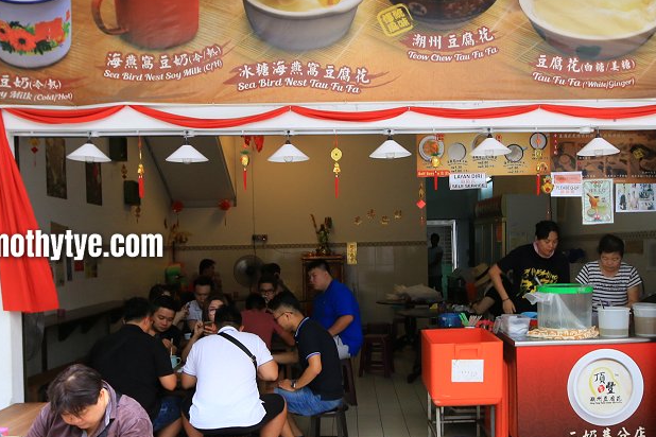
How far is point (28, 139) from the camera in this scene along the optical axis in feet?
20.0

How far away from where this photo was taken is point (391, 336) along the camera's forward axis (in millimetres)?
10063

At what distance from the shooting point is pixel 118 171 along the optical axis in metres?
9.36

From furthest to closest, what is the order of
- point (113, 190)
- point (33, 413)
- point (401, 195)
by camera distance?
point (401, 195) → point (113, 190) → point (33, 413)

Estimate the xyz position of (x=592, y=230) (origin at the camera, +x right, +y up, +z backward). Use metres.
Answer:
(3.30, -0.16, -8.90)

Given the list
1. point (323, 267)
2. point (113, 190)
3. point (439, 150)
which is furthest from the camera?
point (113, 190)

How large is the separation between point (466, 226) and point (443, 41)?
26.1ft

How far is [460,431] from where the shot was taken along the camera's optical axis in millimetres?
6363

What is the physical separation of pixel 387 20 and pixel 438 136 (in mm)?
969

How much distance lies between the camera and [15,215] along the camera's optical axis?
5.01 m

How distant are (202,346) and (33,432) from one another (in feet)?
5.64

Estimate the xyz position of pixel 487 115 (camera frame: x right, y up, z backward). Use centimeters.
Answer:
(110, 71, -500)

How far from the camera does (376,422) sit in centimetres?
682

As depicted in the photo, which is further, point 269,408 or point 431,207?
point 431,207

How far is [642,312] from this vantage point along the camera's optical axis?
5457 mm

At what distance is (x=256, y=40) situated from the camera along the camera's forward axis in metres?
5.06

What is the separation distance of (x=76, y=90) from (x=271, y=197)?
6.57 m

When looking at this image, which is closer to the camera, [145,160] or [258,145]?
[258,145]

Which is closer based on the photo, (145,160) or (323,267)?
(323,267)

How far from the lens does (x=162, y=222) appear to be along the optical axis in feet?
36.3

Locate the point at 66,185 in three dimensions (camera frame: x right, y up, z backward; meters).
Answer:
(-2.67, 0.33, -7.56)

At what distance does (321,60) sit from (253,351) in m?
2.08

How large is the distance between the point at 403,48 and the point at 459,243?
315 inches
